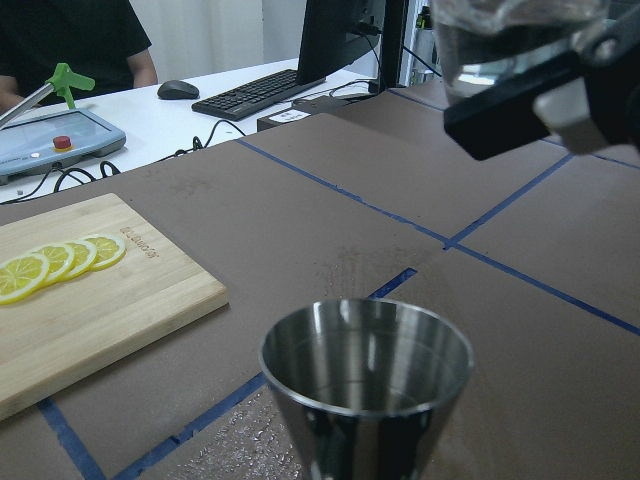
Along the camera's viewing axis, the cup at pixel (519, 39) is 109 mm out.
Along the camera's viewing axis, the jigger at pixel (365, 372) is 141 mm out.
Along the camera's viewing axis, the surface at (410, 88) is 1024 mm out.
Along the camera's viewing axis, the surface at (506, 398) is 344 mm out.
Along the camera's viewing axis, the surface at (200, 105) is 1147 mm out.
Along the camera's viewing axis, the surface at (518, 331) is 404 mm out.
